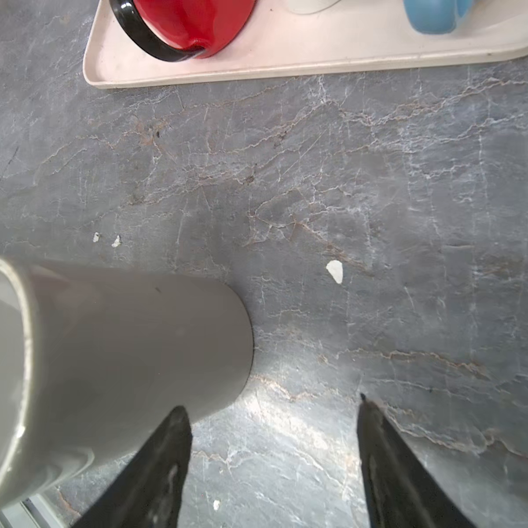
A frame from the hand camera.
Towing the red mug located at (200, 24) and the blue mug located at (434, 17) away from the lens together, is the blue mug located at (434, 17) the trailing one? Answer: yes
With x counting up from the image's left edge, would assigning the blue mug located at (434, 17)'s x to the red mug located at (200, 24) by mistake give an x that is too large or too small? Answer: too large
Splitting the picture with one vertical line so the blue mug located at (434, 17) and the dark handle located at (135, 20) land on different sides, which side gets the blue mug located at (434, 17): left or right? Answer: right
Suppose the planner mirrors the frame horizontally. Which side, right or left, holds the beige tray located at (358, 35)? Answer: left
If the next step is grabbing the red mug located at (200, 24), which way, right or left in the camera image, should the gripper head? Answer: left
